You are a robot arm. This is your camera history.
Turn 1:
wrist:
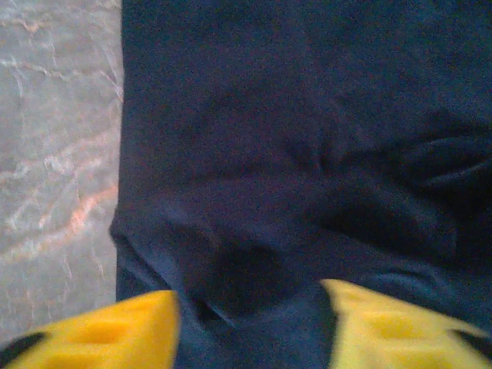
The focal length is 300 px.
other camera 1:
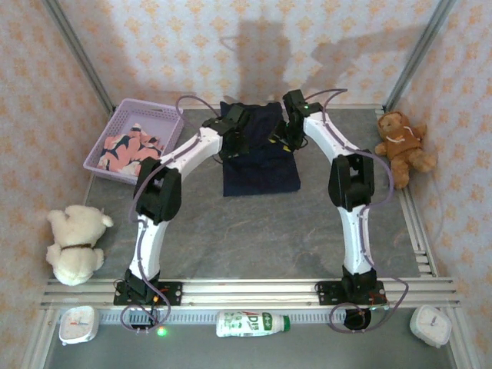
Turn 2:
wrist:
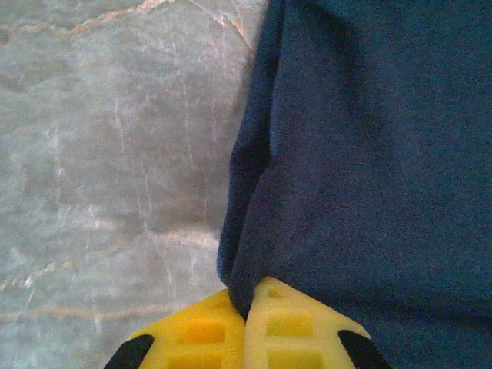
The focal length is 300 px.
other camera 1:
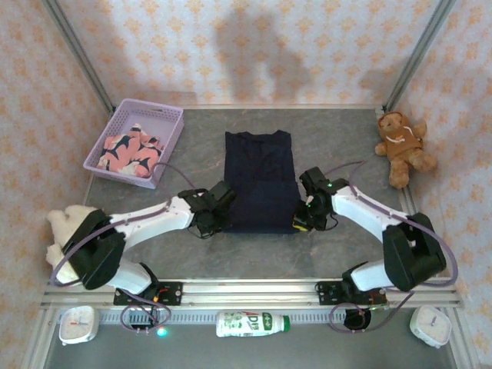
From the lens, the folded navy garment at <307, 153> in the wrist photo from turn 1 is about 15.8 cm away.
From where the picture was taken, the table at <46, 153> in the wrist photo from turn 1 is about 15.3 cm away.
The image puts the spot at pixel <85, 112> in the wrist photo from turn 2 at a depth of 10.2 cm.
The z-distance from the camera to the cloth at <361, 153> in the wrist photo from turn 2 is 12.4 cm.
